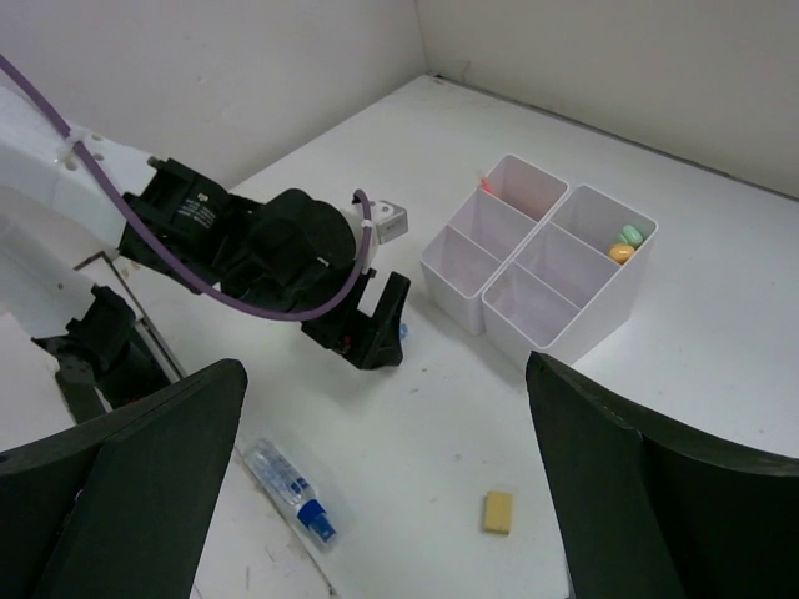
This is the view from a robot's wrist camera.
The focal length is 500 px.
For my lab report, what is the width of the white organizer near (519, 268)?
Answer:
22 cm
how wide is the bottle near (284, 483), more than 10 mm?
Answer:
yep
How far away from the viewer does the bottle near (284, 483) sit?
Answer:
48 cm
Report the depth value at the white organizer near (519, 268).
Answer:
50 cm
